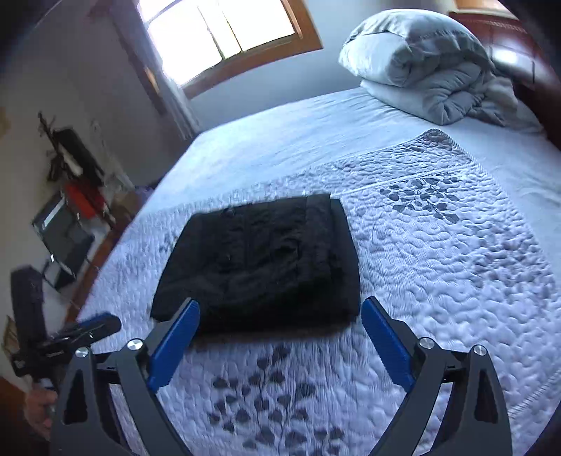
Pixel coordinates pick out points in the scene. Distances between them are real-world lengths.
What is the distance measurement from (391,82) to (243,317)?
2.802ft

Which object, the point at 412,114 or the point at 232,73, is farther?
the point at 232,73

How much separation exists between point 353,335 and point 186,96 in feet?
8.00

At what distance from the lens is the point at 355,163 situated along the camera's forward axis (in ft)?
1.55

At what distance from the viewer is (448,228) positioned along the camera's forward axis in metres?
0.26

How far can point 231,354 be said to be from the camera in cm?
25.9

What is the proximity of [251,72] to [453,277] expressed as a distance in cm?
222.5

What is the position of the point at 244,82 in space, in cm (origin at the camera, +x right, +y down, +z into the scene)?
(-35.5, -152.6, 167.3)

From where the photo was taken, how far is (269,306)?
0.23 metres

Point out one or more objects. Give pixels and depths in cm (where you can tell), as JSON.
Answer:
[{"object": "pillow", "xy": [403, 45]}, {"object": "pants", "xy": [258, 266], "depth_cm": 25.9}]

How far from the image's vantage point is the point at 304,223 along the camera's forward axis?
0.902 feet

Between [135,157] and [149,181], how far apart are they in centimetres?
39.7

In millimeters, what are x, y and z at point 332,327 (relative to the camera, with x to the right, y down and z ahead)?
(63, 108, 241)

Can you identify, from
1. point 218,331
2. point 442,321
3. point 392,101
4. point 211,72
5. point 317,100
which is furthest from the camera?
point 211,72

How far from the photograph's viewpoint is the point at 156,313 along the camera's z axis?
0.845 ft

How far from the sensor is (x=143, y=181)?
2364 millimetres

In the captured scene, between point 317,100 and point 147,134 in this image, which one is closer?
point 317,100

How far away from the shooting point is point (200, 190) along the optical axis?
69.2 centimetres
